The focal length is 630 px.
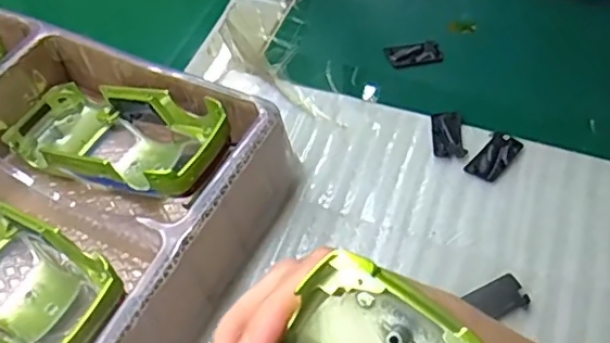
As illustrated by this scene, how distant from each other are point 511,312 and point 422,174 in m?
0.083

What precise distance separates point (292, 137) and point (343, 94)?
0.146ft

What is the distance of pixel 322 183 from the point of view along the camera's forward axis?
332 mm

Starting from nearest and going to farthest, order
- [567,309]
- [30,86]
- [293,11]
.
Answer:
[567,309] → [30,86] → [293,11]

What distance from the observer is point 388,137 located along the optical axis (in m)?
0.347

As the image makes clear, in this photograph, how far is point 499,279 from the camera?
0.961 ft

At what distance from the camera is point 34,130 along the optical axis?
355mm

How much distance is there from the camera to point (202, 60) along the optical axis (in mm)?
405

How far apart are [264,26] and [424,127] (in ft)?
0.438

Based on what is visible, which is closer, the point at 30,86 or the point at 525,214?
the point at 525,214

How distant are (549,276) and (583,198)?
0.051m

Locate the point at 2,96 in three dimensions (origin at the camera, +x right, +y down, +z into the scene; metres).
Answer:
(-0.161, -0.040, 0.333)

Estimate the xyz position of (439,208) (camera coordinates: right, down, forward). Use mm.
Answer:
(68, 19, 319)

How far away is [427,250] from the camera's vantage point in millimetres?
309

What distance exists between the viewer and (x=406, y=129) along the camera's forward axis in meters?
0.349

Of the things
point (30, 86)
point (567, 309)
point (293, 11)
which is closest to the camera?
point (567, 309)

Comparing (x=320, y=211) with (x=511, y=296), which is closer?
(x=511, y=296)

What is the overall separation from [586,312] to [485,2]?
0.729 feet

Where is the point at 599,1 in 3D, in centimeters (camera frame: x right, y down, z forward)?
(18.7, -10.8, 39.6)

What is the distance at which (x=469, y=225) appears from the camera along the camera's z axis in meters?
0.313

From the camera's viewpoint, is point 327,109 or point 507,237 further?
point 327,109

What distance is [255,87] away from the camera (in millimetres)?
381

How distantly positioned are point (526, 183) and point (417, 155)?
58 millimetres
